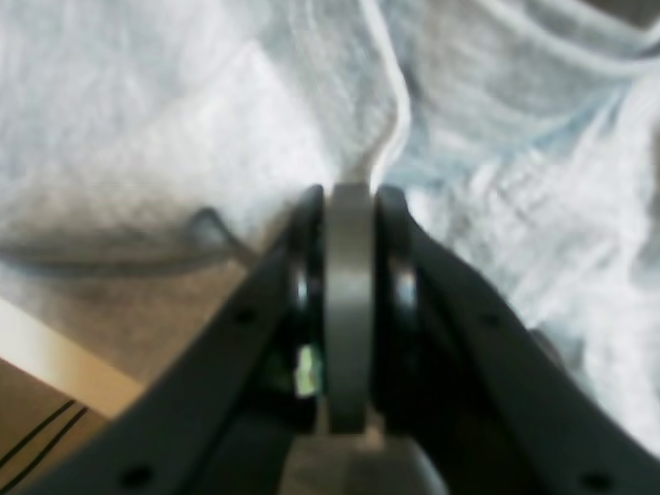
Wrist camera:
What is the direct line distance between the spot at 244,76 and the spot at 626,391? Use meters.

approximately 0.113 meters

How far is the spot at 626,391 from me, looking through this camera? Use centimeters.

approximately 12.1 centimeters

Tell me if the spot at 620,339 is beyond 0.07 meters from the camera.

yes

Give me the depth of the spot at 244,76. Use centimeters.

approximately 14.0 centimeters

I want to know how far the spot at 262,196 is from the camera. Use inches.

approximately 5.4 inches

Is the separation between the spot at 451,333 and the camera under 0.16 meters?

yes

